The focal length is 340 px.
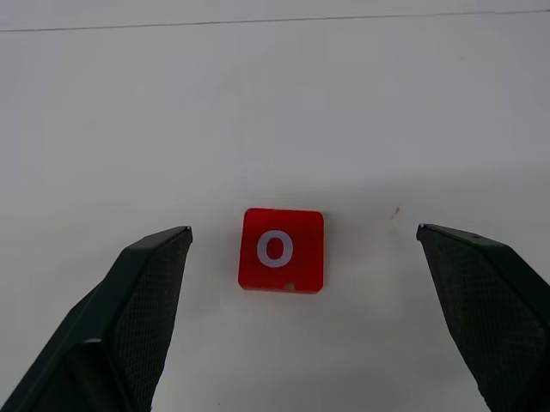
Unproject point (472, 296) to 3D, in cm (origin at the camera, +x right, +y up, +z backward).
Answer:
(4.5, -2.0, -7.6)

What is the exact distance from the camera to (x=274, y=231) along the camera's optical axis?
0.13m

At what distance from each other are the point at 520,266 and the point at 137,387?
80 mm

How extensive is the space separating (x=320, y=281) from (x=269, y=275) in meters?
0.02

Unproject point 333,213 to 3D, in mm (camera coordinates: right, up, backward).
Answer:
(26, -2, -142)

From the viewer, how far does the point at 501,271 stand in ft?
0.22

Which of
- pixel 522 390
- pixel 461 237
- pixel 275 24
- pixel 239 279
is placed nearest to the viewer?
pixel 522 390

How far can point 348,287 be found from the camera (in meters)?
0.13

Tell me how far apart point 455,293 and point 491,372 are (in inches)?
0.74

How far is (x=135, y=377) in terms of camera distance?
0.06 metres

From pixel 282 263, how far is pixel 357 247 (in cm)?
3.3

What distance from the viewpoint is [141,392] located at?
0.07 metres

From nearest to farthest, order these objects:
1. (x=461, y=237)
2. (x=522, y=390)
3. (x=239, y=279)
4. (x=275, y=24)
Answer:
1. (x=522, y=390)
2. (x=461, y=237)
3. (x=239, y=279)
4. (x=275, y=24)

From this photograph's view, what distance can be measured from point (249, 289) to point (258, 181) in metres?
0.05

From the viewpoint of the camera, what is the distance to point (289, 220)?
127 millimetres

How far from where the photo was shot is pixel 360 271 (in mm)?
129

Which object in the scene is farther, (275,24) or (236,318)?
(275,24)

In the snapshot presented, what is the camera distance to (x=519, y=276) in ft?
0.22

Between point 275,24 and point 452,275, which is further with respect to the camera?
point 275,24

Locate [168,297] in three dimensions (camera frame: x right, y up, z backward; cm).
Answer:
(-2.5, -2.2, -8.2)

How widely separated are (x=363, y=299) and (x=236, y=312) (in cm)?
4.6

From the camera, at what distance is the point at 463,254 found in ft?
0.26

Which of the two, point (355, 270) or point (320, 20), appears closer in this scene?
point (355, 270)
